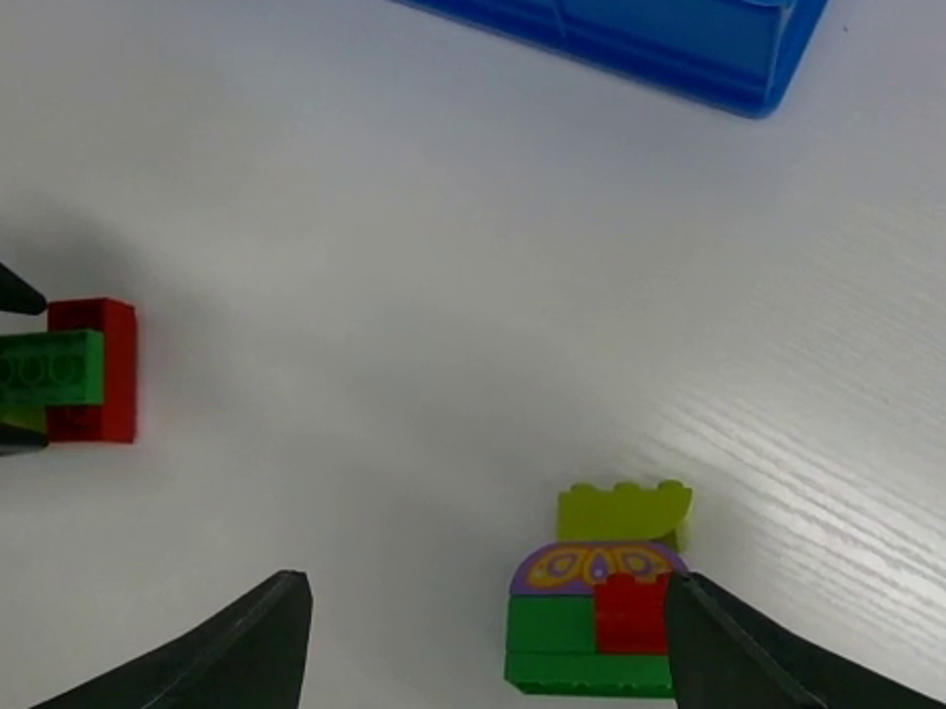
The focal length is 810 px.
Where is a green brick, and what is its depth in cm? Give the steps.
Position in the image: (23, 369)
Opposite edges: (36, 335), (36, 404)
Apparent size = 404 - 335 = 69 px
Physical size ≈ 3.0 cm
Distance = focal length * physical size / apparent size = 810 * 3.0 / 69 = 35.2 cm
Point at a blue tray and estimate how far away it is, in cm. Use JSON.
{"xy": [719, 37], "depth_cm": 26.8}
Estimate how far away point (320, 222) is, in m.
0.348
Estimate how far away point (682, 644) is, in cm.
13.5
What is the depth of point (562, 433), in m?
0.319
